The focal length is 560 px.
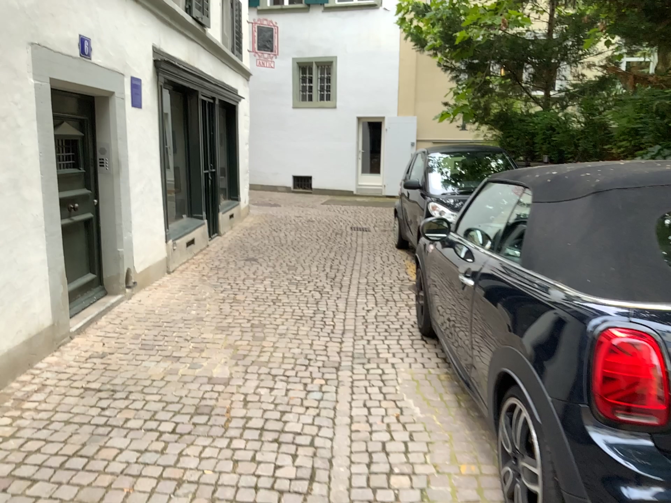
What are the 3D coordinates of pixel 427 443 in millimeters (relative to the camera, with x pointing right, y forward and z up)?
(504, 2908, -991)

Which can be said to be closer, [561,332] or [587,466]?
[587,466]

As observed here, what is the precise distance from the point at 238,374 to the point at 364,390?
0.85 metres

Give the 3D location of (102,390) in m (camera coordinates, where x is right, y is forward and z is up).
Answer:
(-1.39, 3.43, -0.85)

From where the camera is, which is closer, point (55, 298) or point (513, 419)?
point (513, 419)

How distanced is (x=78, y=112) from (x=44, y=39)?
0.88 m

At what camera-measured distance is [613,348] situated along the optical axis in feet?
5.58

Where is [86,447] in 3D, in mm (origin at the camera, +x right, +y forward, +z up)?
(-1194, 2752, -963)

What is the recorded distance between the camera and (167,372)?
3746 mm

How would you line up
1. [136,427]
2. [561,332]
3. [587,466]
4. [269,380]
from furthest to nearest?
[269,380], [136,427], [561,332], [587,466]

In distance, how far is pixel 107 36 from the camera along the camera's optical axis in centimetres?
470

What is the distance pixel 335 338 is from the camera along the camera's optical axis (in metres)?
4.57

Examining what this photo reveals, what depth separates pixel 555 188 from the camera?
2428 millimetres

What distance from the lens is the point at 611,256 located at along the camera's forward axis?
192 centimetres

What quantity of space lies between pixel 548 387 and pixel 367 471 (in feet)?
3.51

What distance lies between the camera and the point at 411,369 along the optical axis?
392 centimetres

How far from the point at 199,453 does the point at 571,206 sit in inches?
80.9

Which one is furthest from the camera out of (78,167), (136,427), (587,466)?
(78,167)

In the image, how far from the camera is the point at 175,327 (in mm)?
4676

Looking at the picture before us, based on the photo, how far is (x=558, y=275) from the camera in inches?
84.4

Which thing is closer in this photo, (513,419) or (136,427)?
(513,419)

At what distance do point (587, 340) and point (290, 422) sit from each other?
183 centimetres

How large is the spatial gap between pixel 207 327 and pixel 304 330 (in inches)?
32.0
